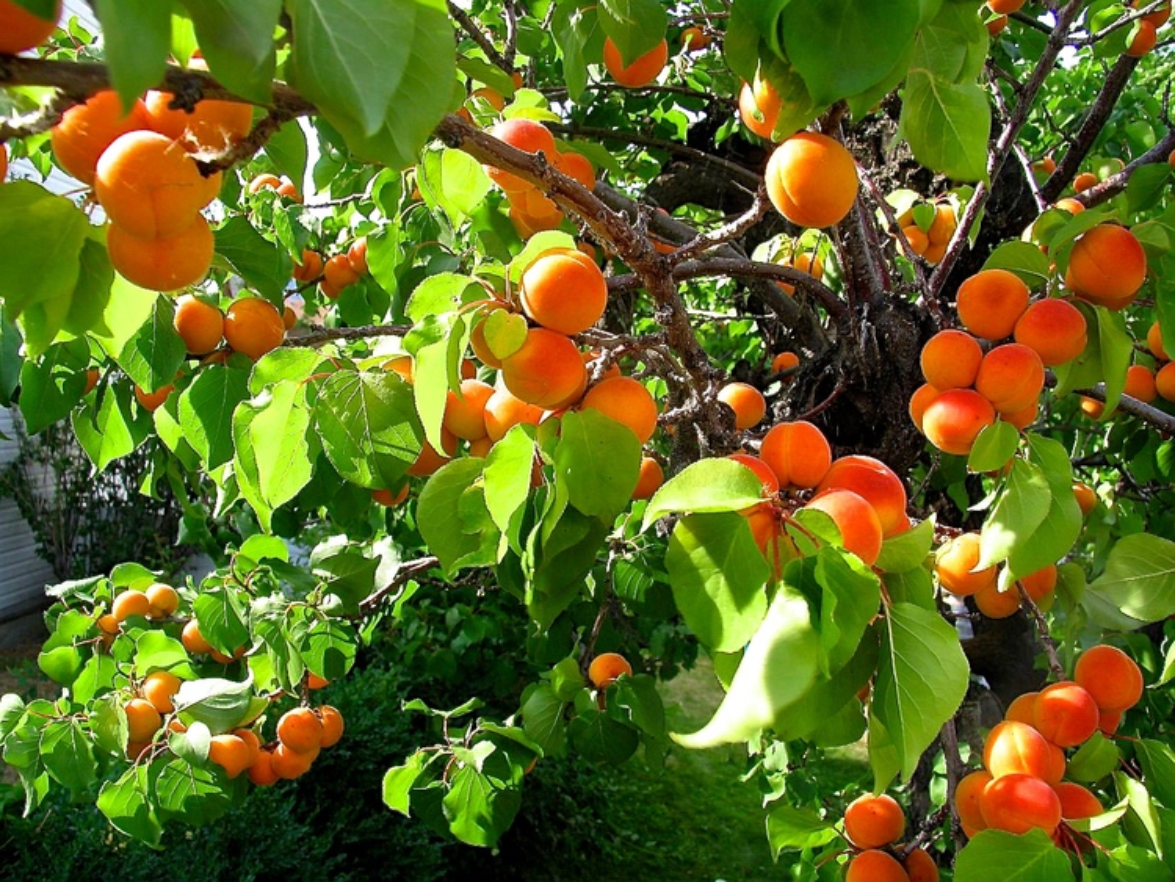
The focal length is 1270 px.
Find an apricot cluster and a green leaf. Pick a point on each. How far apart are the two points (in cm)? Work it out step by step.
Apricot cluster: at (151, 179), depth ≈ 48.9 cm
Green leaf: at (912, 688), depth ≈ 53.2 cm
Offset across the image ≈ 36.6 cm
Depth offset = 53.2 - 48.9 = 4.3 cm
Straight-line distance = sqrt(offset across the image^2 + depth offset^2) = sqrt(36.6^2 + 4.3^2) = 36.9 cm
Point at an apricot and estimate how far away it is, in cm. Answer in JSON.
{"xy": [199, 122], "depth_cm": 51.3}
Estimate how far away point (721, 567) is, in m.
0.53
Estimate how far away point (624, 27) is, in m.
0.74
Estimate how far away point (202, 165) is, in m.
0.51
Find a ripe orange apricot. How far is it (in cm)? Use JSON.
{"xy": [151, 185], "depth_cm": 49.0}
